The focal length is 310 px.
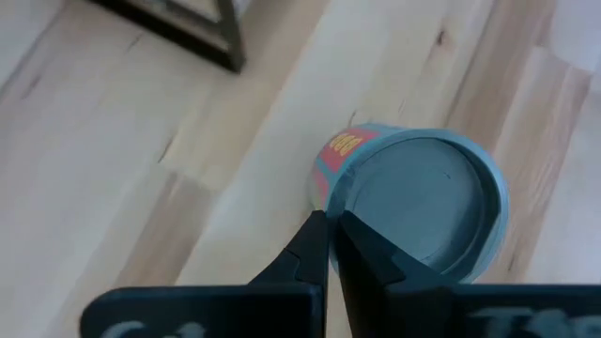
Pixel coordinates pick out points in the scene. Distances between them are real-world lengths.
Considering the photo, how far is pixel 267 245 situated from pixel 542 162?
0.172 metres

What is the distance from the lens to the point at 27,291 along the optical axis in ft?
0.488

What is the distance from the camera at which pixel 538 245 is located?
0.175m

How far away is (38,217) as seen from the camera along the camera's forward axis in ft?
0.507

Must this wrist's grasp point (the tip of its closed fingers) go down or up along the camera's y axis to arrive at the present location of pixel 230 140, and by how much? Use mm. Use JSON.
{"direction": "up", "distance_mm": 37}

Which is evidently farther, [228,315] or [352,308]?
[352,308]

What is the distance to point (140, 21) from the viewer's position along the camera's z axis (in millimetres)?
174

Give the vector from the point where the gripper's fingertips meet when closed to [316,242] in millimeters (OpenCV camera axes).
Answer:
(-7, -1, -30)

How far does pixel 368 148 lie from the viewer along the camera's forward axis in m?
0.107

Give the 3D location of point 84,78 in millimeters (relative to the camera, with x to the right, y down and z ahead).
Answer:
(-122, -52, 167)

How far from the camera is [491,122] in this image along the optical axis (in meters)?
0.184

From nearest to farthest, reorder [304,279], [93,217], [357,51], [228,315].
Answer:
[228,315], [304,279], [93,217], [357,51]

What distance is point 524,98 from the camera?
188mm

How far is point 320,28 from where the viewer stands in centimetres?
18.4

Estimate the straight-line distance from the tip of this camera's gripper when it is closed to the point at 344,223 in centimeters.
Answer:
1.6

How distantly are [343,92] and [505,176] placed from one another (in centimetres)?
10.9

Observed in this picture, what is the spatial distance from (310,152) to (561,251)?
0.157 m

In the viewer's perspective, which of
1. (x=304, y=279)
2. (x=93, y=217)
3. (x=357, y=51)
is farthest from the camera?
(x=357, y=51)

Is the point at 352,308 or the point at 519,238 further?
the point at 519,238

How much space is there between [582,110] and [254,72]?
8.11 inches

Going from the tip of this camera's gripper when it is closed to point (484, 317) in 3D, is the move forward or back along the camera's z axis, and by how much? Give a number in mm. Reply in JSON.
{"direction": "back", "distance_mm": 73}

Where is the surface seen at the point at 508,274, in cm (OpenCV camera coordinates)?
(11.6, 5.8, 17.1)

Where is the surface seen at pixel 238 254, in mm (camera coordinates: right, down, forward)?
(-34, 44, 160)

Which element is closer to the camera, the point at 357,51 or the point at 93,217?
the point at 93,217

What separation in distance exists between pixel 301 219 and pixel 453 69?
13.1 cm

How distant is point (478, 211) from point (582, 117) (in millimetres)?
135

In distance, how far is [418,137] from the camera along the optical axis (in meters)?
0.109
